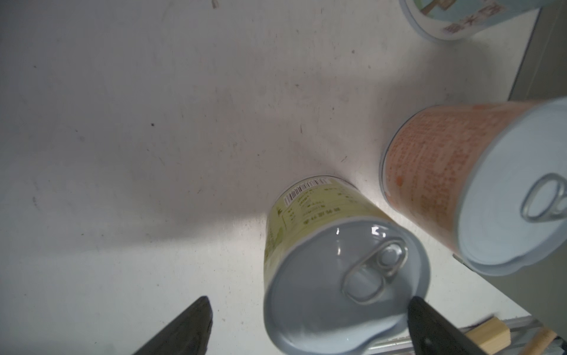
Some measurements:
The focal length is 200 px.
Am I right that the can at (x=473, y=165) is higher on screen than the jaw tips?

yes

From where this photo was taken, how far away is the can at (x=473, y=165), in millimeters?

77

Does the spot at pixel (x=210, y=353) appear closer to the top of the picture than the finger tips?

no

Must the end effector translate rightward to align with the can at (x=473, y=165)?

yes

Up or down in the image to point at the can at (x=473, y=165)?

up

